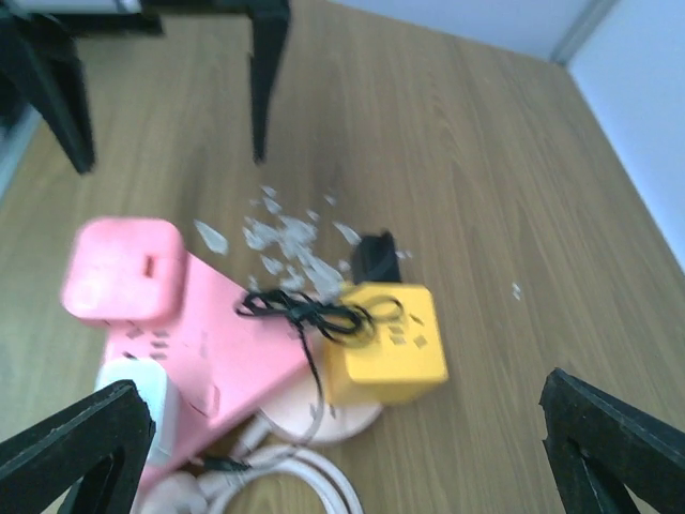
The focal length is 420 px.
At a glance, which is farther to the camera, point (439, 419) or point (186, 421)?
point (439, 419)

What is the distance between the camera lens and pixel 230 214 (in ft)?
1.18

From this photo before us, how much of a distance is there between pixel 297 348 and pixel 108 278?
0.369ft

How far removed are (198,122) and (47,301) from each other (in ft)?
0.70

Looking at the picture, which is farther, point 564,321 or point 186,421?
point 564,321

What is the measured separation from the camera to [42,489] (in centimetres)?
6.3

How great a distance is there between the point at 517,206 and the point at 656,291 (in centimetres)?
18.6

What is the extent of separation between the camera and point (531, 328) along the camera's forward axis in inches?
15.35

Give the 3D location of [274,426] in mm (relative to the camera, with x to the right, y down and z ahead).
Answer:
(-43, 104, 259)

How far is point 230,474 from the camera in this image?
23.7 centimetres

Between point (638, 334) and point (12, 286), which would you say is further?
point (638, 334)

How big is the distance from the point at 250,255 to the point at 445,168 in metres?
0.25

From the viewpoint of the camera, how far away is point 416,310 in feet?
0.84

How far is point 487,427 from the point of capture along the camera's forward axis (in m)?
0.32

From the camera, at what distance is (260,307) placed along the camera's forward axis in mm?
229

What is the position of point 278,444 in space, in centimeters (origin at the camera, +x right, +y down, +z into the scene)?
(-4.2, 12.1, 27.0)

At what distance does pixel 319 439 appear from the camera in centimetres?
26.0

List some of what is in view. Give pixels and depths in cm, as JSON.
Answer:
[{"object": "plug", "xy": [163, 398], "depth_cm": 18.4}, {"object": "strip", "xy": [203, 332], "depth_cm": 24.2}]
